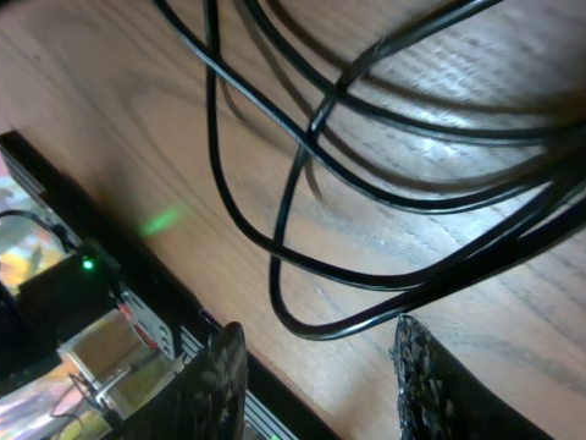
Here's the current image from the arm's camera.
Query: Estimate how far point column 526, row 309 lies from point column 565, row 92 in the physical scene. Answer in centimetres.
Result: 7.1cm
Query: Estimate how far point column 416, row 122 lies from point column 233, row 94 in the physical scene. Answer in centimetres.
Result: 8.2cm
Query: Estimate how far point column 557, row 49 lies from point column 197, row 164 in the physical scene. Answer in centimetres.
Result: 17.2cm
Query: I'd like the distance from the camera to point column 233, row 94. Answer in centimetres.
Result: 16.7cm
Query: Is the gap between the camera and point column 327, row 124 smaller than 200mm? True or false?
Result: true
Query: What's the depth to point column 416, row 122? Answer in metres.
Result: 0.118m
